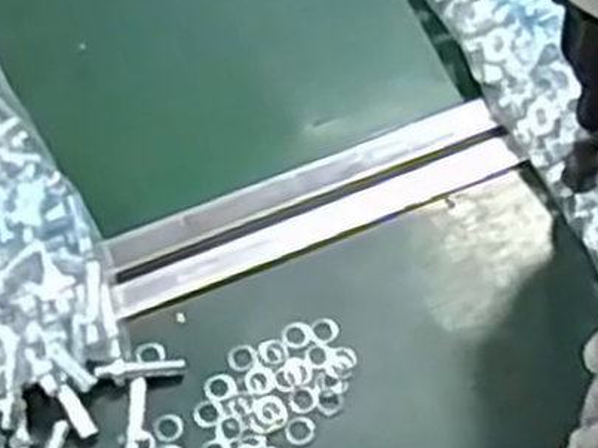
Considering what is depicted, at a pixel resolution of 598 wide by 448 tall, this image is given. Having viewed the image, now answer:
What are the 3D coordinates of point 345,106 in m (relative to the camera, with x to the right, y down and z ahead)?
(0.023, -0.058, 0.579)

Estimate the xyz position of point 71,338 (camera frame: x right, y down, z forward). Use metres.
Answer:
(-0.097, 0.049, 0.513)

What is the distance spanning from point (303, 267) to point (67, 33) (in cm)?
19.2

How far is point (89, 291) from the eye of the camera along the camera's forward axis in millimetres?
525

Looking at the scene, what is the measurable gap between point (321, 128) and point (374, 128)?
0.085 ft

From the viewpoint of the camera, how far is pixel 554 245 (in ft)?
1.764

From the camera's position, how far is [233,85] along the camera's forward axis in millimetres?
599

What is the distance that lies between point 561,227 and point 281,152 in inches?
5.42

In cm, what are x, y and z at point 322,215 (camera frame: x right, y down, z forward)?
(1.1, -0.4, 55.2)

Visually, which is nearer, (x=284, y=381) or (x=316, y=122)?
(x=284, y=381)

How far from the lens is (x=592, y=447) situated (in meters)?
0.417

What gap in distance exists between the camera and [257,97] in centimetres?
59.2

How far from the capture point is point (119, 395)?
0.510 m

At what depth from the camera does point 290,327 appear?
1.728 ft

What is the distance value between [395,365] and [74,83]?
0.223 metres

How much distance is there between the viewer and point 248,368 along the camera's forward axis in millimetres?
517

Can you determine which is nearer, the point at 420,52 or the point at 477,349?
the point at 477,349

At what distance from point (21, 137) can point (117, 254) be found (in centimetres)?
8.6

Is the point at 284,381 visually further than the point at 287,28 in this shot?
No

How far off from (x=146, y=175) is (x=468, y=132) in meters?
0.155

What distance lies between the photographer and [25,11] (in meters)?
0.642
